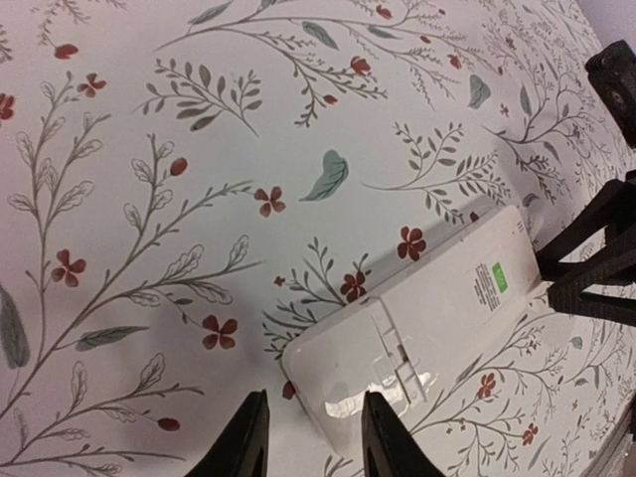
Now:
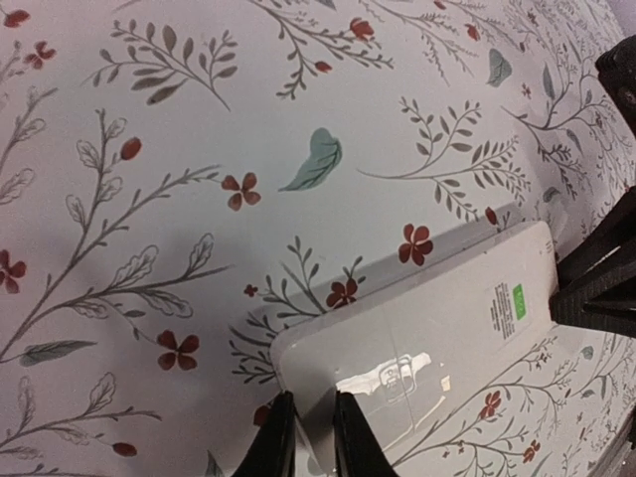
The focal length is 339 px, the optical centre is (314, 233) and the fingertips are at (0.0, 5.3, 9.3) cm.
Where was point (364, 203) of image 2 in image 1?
[367, 210]
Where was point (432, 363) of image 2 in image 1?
[429, 340]
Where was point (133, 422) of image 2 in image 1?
[178, 398]
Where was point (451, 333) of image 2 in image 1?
[445, 313]
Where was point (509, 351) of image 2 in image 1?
[496, 323]
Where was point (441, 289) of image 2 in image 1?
[431, 275]
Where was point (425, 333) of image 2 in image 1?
[421, 315]
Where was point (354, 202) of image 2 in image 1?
[359, 209]
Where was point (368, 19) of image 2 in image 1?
[365, 57]
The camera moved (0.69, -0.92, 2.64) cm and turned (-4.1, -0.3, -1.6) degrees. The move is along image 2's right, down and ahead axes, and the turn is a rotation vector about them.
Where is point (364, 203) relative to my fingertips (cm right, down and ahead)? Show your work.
Same point in image 1: (367, 210)
Lens distortion: small
Corrected for the turn = (367, 210) rotated by (4.1, 0.3, 1.6) degrees = (370, 187)
Parallax in y = 187 - 203 = -16 px
Pixels from centre = 187 - 233 = -46 px
Depth = (focal length * move down - pixels from centre * move ahead) / parallax = (339 * (-0.92) - (-46) * 2.64) / (-16) = (-311.88 - (-121.44)) / (-16) = -190.44 / (-16) = 11.9 cm
Right of the camera = (x - centre x) * depth / focal length = (364 - 314) * 11.9 / 339 = 1.8 cm
Down from the camera = (y - centre y) * depth / focal length = (203 - 233) * 11.9 / 339 = -1.1 cm
From the fingertips = (right, down, depth) - fingertips = (1.8, -1.1, 11.9) - (0.0, 5.3, 9.3) = (1.8, -6.4, 2.6) cm
Would closing now pinch that exact spot? no
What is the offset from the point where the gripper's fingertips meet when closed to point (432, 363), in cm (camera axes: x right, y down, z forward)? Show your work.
Same point in image 1: (429, 340)
Lens distortion: large, but it mostly cancels out here
Corrected for the turn = (429, 340) rotated by (4.1, 0.3, 1.6) degrees = (426, 317)
Parallax in y = 317 - 363 = -46 px
Pixels from centre = 317 - 233 = 84 px
Depth = (focal length * move down - pixels from centre * move ahead) / parallax = (339 * (-0.92) - 84 * 2.64) / (-46) = (-311.88 - 221.76) / (-46) = -533.64 / (-46) = 11.6 cm
Right of the camera ~ 4.4 cm
Down from the camera ~ 4.9 cm
From the fingertips = (right, down, depth) - fingertips = (4.4, 4.9, 11.6) - (0.0, 5.3, 9.3) = (4.4, -0.4, 2.3) cm
Would closing now pinch that exact spot? no
